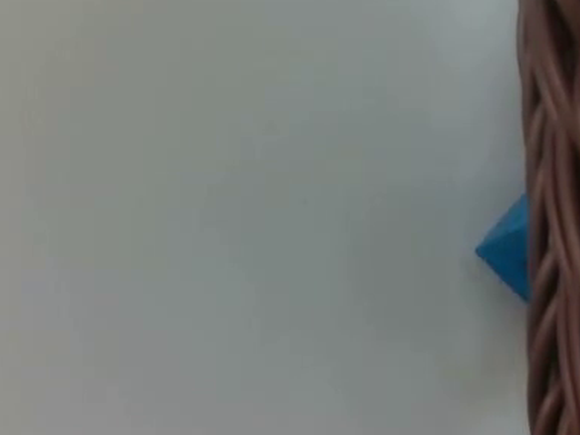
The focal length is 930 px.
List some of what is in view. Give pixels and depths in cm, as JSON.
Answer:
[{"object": "blue cube", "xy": [506, 253], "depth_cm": 41.0}]

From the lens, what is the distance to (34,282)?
0.361 meters

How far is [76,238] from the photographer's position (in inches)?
14.57

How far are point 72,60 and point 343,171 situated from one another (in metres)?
0.124

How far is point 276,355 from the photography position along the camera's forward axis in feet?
1.248

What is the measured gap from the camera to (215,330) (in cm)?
37.6

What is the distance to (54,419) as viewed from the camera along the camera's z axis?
0.349 metres

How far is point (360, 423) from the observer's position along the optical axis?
382 millimetres

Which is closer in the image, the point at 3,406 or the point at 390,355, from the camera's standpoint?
the point at 3,406

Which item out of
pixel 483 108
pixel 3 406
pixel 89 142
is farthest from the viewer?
pixel 483 108

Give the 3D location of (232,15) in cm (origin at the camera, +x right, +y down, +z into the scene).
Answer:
(-2.5, -8.9, 41.6)

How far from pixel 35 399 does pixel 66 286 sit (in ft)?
0.146

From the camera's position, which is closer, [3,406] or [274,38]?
[3,406]

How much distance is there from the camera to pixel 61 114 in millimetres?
382

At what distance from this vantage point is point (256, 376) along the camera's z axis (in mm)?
375

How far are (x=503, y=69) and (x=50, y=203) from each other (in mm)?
222

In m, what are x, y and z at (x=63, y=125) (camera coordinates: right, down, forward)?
(-0.092, -0.037, 0.381)

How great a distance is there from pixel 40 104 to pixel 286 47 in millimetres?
111
